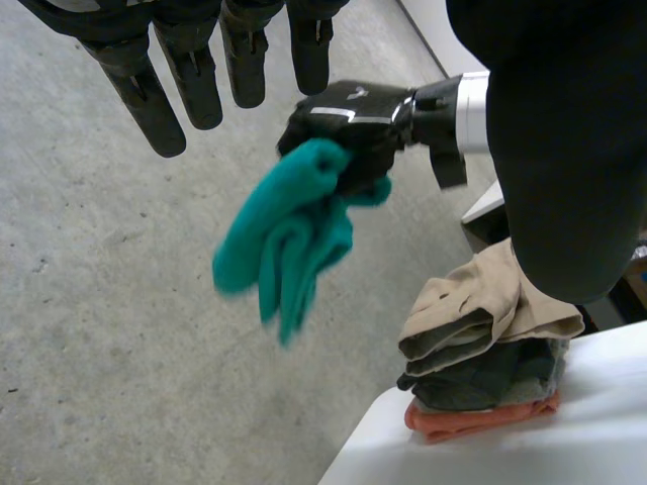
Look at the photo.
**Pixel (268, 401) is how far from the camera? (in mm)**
Pixel (268, 401) sits about 740 mm away.

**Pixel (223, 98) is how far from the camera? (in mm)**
Pixel (223, 98) sits about 1016 mm away.

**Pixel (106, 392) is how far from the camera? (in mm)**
Pixel (106, 392) sits about 571 mm away.

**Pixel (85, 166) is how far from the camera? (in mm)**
Pixel (85, 166) sits about 693 mm away.

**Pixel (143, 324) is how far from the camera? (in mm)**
Pixel (143, 324) sits about 646 mm away.

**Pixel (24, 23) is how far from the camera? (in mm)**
Pixel (24, 23) sits about 734 mm away.

